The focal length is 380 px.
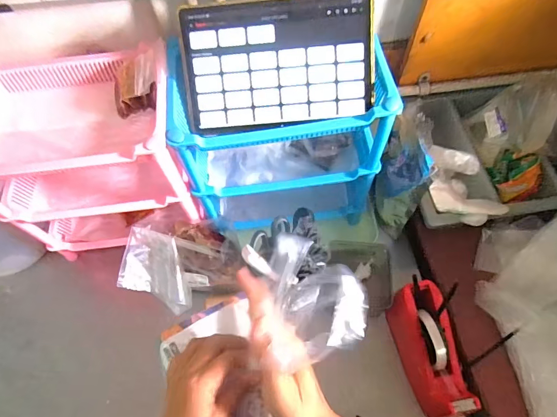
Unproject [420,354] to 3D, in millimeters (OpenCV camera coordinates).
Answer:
(224, 231, 610)

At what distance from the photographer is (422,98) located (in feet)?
2.448

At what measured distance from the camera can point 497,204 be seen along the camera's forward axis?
0.642m

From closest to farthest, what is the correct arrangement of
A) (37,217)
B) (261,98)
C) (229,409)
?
(229,409) → (261,98) → (37,217)

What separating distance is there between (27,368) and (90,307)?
0.139 m

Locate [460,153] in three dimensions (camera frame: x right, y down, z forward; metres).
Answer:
(0.339, -0.103, 0.713)

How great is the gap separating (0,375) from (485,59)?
105.5cm

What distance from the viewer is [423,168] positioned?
59.6cm

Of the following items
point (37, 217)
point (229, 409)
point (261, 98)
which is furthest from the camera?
point (37, 217)

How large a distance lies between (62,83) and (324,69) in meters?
0.402

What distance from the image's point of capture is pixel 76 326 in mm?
721

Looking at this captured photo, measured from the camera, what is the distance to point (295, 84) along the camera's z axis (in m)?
0.518

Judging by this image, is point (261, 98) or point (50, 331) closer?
point (261, 98)

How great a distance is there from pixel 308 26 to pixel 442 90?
374 mm

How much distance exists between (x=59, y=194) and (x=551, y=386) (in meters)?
0.851

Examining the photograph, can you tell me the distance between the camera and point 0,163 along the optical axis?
515 mm

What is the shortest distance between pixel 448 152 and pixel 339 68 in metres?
0.323

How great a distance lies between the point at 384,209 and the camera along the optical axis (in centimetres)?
73.8

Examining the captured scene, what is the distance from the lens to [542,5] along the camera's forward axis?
647mm

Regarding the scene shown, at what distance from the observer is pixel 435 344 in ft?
1.897

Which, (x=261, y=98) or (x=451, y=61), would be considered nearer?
(x=261, y=98)

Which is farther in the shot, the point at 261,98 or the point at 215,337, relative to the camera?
the point at 261,98

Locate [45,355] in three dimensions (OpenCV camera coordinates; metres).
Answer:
(-0.426, 0.268, 0.693)
